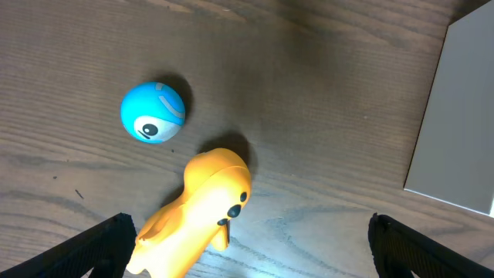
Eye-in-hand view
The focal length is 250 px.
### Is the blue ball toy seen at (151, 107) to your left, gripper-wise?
Yes.

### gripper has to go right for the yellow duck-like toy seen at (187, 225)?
No.

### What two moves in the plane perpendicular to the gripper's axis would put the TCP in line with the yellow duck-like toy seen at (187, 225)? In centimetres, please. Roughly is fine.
Left by 5 cm; down by 8 cm.

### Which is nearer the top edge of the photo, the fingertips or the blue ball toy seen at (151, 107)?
The blue ball toy seen at (151, 107).

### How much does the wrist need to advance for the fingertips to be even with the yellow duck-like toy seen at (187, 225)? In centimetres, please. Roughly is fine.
9 cm.

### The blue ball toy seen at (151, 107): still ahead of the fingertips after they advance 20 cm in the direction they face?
No.

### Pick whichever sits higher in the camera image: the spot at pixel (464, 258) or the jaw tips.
The jaw tips.

